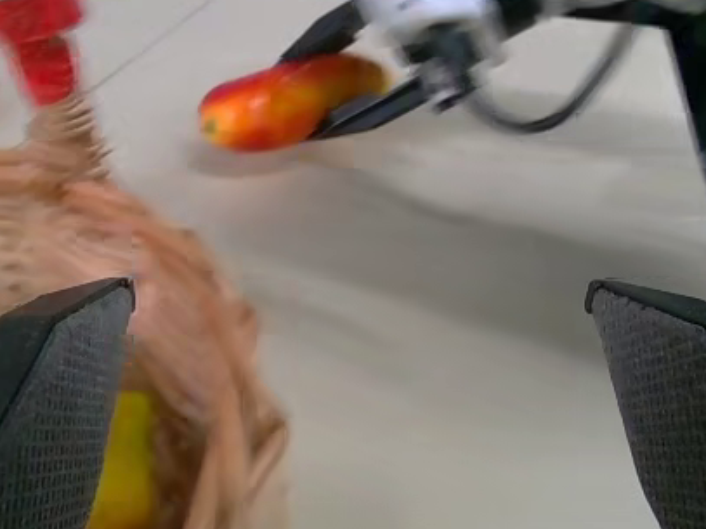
- can see the mango: Yes.
